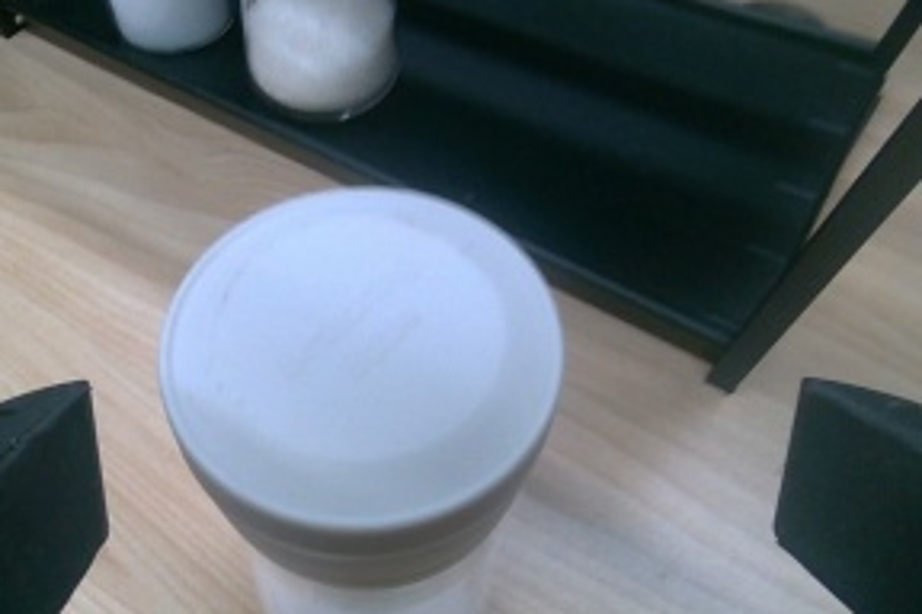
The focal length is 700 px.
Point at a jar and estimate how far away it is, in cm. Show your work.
Position in the image: (318, 11)
Endpoints: (244, 43), (392, 43)
Apparent size = 392 - 244 = 148 px
Actual size ≈ 6.1 cm
Distance = focal length · actual size / apparent size = 700 · 6.1 / 148 = 28.9 cm
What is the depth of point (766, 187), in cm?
28.3
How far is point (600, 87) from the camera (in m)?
0.32
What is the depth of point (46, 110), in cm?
33.6
